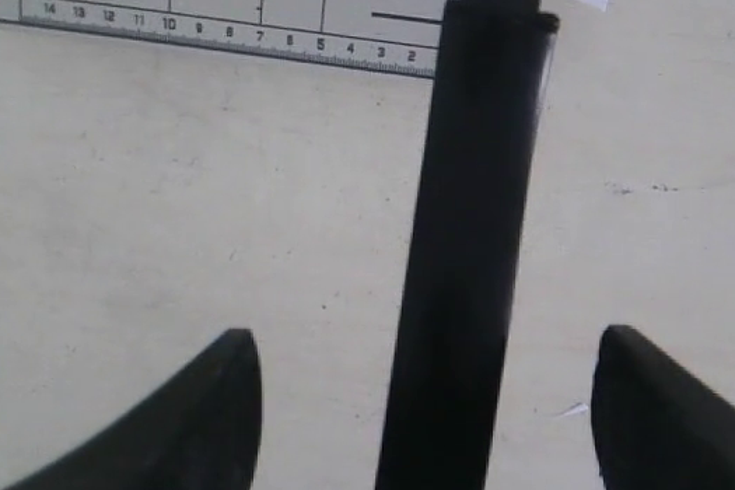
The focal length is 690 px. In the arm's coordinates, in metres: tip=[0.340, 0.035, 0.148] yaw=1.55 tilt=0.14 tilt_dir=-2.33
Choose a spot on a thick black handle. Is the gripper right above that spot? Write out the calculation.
Thick black handle: at (461, 305)
Spot straight below the gripper: (427, 374)
Offset right in the image ≈ 0.006 m
Offset up in the image ≈ 0.017 m
Image right, in the arm's axes = (cos(yaw), sin(yaw)) = (cos(1.55), sin(1.55)) = (0.021, 1.000)
Image up, in the arm's axes = (-sin(yaw), cos(yaw)) = (-1.000, 0.021)
Move = offset right × image right + offset up × image up = 0.006 × (0.021, 1.000) + 0.017 × (-1.000, 0.021) = (-0.017, 0.006) m
New position = tip + move = (0.340, 0.035) + (-0.017, 0.006) = (0.323, 0.041) m
Distance to move = √((-0.017)² + 0.006²) = 0.018 m
Lined up (within 0.02 m)? 0.018 < 0.02, so yes
